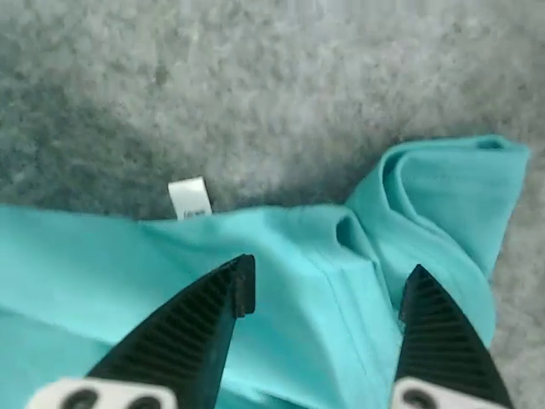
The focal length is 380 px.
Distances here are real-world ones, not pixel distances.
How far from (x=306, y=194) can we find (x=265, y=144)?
25 millimetres

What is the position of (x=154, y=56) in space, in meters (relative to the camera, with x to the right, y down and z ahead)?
(-0.039, -0.046, 0.120)

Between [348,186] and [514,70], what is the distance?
0.205ft

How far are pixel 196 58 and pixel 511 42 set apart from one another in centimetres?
9.5

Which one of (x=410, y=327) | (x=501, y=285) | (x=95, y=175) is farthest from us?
(x=501, y=285)

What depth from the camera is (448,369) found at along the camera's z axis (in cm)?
8.0

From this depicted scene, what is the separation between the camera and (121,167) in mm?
141

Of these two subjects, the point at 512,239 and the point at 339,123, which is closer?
the point at 339,123

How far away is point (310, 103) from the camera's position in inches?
4.94

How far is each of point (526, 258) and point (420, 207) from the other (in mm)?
62

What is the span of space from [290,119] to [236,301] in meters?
0.06

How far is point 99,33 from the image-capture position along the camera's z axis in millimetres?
117

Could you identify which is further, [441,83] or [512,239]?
[512,239]

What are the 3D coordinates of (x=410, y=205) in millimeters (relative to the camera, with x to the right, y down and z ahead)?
(43, 0, 125)

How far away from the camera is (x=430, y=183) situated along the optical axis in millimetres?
127

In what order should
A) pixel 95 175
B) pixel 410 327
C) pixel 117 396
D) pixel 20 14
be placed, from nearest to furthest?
pixel 117 396 < pixel 410 327 < pixel 20 14 < pixel 95 175

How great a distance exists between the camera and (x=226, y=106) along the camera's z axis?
127 mm

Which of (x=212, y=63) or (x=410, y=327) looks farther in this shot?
(x=212, y=63)

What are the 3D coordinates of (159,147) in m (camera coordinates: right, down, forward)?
(-0.043, -0.020, 0.136)

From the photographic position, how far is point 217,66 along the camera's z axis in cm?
12.0

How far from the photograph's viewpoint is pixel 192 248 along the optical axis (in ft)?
0.46

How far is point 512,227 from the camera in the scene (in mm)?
148

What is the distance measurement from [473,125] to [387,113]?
0.03 meters
